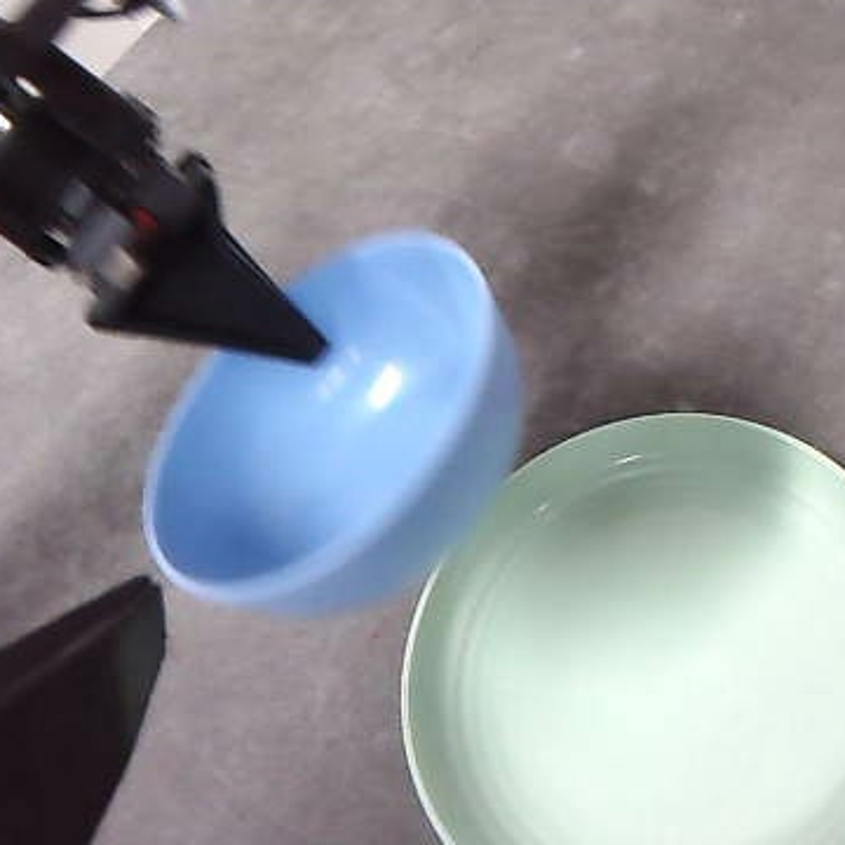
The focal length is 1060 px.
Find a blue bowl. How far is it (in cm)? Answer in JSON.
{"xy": [311, 487], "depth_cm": 41.5}
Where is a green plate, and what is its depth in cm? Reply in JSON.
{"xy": [665, 672], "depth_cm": 40.2}
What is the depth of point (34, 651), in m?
0.101
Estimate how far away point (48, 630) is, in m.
0.106
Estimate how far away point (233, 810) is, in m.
0.433
